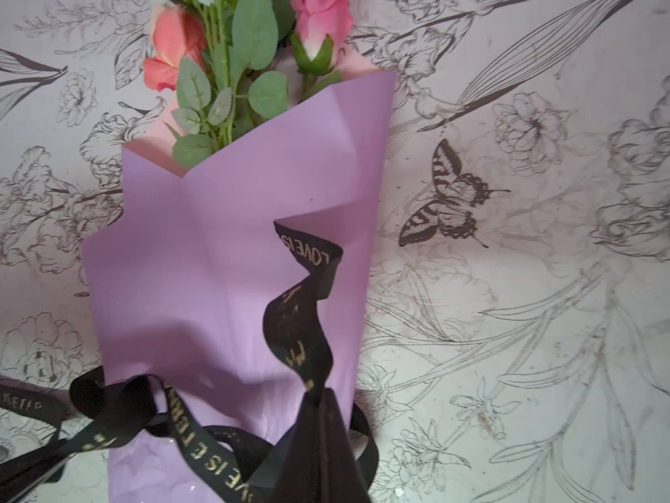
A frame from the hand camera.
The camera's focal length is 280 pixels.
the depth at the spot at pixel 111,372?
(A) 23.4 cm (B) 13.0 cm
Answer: A
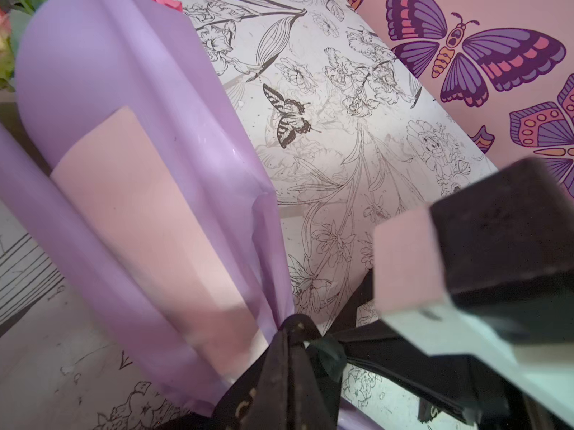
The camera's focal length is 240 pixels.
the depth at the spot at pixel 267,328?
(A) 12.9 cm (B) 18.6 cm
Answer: A
